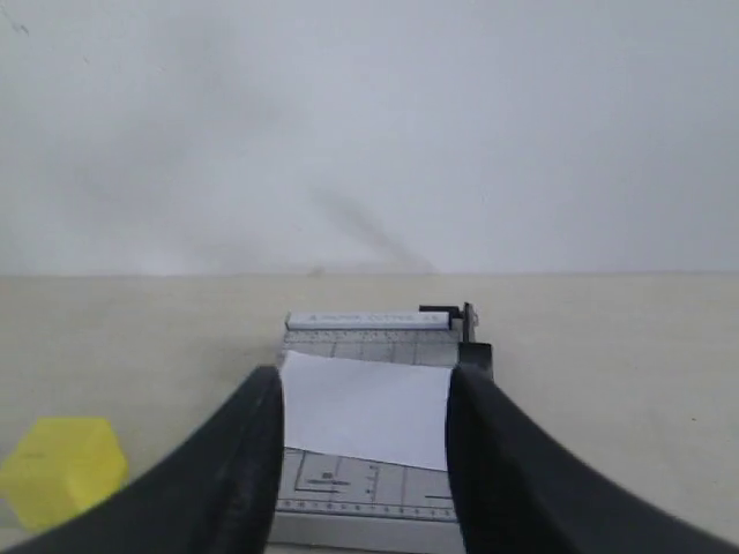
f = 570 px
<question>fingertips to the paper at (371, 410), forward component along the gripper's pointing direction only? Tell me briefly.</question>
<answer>About 11.8 in.</answer>
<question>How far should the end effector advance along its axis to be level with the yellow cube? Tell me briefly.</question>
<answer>9.5 in from the fingertips.</answer>
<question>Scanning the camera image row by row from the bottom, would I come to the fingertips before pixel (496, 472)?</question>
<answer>No.</answer>
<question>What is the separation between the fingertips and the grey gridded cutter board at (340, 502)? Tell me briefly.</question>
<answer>My estimate: 12.5 in.</answer>
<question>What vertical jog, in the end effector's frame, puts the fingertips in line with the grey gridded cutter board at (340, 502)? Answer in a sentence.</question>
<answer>Move 9.2 in down.</answer>
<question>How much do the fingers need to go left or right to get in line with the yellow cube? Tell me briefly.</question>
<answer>Looks like 8.5 in to the left.</answer>
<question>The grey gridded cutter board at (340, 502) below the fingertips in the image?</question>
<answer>Yes.</answer>
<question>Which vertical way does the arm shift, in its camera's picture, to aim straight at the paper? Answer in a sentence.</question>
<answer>Go down.</answer>
